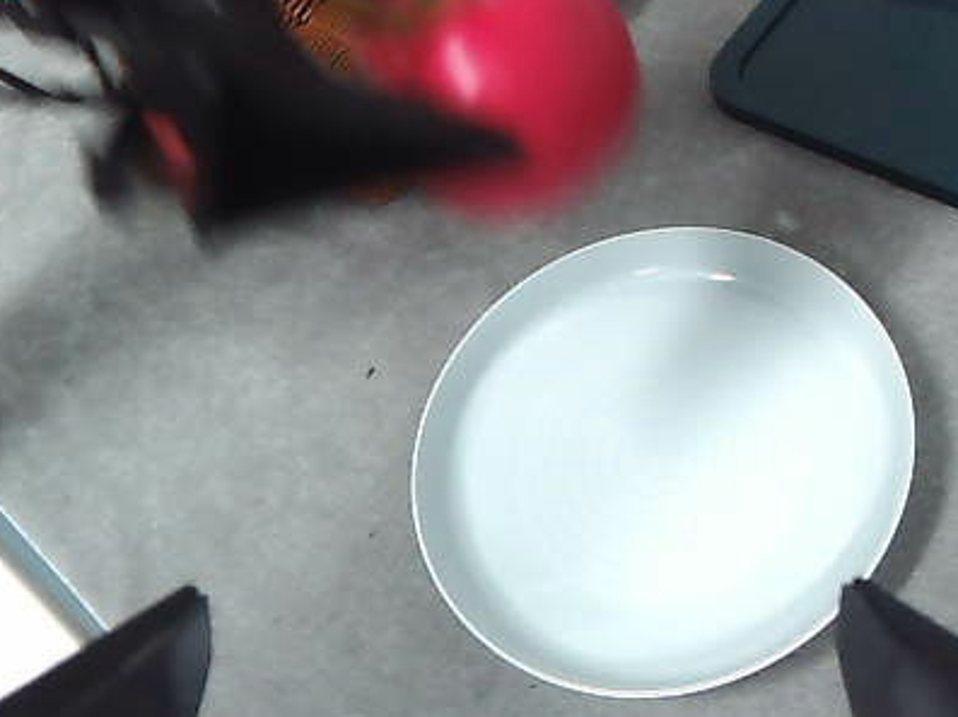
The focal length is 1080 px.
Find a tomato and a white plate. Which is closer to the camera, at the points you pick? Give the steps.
Tomato: pixel (517, 47), depth ≈ 26.8 cm
White plate: pixel (662, 455), depth ≈ 40.4 cm
Compare the depths: 26.8 < 40.4
Closer to the camera: tomato
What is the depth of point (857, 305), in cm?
39.1
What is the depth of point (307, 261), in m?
0.52
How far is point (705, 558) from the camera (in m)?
0.38
